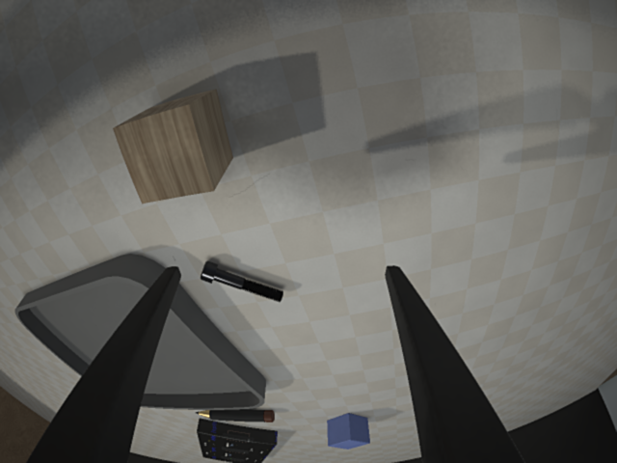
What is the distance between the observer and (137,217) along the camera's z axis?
0.518ft

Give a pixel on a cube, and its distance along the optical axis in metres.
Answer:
[175,148], 0.100 metres

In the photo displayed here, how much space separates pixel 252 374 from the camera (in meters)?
0.242

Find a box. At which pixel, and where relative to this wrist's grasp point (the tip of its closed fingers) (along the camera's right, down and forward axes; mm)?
[234,442], offset (-98, 293, 252)

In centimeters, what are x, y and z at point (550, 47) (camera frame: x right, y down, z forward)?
(12.4, -9.4, 9.7)

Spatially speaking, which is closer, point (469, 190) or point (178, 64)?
point (178, 64)

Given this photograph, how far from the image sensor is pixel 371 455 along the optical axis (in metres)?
0.499

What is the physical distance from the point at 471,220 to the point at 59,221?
0.888 ft

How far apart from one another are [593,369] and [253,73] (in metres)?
0.738

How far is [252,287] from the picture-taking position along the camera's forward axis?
0.582 feet

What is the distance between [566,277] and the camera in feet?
0.631

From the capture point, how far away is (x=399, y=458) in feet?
1.795

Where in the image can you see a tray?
(176, 351)

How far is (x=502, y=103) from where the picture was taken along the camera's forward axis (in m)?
0.119

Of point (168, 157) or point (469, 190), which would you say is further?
point (469, 190)

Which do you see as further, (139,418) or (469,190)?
(139,418)

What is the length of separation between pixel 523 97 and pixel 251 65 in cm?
13.4

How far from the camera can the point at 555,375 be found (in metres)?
0.331

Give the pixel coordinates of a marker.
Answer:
[239, 415]

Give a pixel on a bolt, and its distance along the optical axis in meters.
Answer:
(238, 282), 0.175 meters

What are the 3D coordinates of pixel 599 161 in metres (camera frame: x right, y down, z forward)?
(0.196, -0.047, 0.130)

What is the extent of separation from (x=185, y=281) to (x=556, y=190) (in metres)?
0.252
